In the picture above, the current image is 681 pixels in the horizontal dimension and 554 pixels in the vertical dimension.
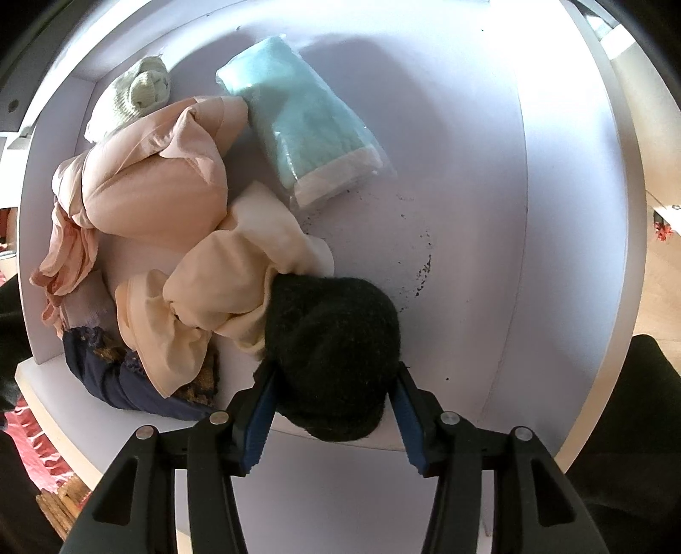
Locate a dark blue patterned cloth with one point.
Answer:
[115, 375]

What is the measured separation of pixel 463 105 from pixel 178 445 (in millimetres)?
246

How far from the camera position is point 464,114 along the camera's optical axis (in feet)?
0.455

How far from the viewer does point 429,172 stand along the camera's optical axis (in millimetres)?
156

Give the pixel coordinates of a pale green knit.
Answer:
(145, 90)

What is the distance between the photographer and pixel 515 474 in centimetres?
4.9

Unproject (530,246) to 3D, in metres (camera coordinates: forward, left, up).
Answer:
(0.148, -0.140, 0.035)

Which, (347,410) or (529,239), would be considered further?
(529,239)

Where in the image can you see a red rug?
(34,435)

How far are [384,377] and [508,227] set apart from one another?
0.137 meters

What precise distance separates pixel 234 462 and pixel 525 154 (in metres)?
0.240

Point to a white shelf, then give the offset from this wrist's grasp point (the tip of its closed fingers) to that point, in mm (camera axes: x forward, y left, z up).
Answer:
(468, 192), offset (24, -89, 106)

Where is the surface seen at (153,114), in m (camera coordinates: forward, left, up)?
(0.106, 0.117, 0.115)

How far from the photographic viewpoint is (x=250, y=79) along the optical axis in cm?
13.2

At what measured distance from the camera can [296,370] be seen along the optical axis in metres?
0.105

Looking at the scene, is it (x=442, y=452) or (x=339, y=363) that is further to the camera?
(x=339, y=363)

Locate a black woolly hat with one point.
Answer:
[336, 341]

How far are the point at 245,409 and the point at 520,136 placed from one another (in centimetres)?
23.7

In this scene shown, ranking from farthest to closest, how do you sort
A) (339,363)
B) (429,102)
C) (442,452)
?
(429,102) > (339,363) > (442,452)

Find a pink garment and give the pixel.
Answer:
(158,179)

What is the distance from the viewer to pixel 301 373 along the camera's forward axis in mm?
104

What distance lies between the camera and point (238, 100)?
13.2cm

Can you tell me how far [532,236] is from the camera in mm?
147
